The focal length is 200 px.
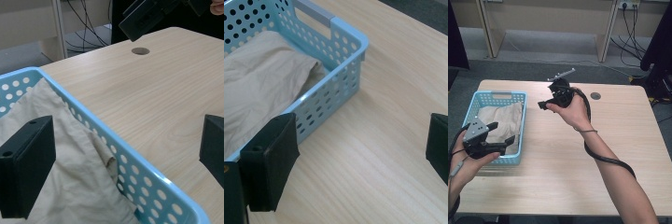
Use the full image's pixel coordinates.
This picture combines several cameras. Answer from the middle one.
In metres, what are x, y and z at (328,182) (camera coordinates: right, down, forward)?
(-0.009, 0.081, 0.234)

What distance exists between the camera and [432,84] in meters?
0.283

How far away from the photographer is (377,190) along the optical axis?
0.734 feet

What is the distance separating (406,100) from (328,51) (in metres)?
0.131

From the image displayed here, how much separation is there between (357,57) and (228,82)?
17.9cm

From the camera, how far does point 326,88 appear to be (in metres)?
0.220

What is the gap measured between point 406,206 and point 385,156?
5.8 cm

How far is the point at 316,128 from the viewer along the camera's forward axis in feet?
0.883

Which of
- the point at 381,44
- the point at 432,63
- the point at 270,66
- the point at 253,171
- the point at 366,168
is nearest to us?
the point at 253,171

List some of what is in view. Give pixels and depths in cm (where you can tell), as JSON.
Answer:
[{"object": "cloth", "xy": [225, 107], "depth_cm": 24.7}, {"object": "basket", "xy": [351, 56]}]

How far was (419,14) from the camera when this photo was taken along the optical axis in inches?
53.17

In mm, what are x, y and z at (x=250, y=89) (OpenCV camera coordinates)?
(-112, -30, 270)

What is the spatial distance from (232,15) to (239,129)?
0.589 ft

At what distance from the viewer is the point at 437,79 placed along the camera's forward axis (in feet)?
0.939

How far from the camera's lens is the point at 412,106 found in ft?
0.884

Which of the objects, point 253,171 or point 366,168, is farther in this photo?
point 366,168

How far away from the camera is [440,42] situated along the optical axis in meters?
0.320

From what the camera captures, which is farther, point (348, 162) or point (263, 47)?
point (263, 47)
